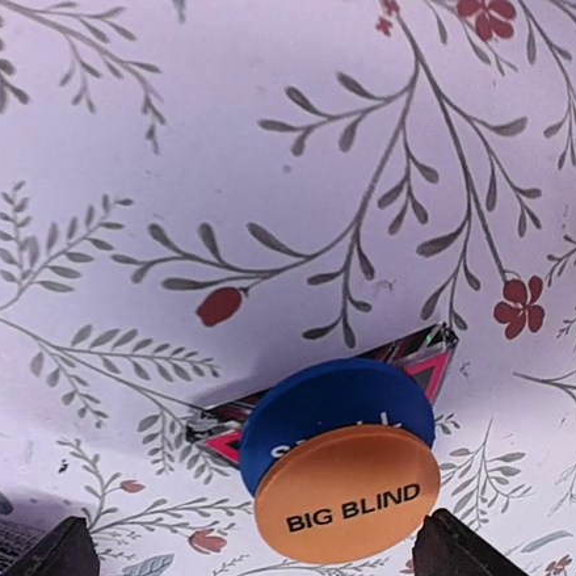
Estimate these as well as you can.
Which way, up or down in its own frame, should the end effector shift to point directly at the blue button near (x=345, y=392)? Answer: up
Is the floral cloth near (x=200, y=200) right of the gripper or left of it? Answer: left
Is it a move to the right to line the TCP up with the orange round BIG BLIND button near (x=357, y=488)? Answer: yep
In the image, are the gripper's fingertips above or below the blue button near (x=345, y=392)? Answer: below
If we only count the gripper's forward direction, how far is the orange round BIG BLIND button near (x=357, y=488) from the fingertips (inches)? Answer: 0.4 in
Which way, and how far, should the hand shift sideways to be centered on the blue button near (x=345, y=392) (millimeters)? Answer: right: 20 mm
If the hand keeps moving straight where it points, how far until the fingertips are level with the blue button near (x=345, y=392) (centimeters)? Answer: 1.7 cm
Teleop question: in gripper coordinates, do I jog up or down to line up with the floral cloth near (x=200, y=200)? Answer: up
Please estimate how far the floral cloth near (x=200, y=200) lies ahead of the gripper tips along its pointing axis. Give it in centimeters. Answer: 2.9 cm
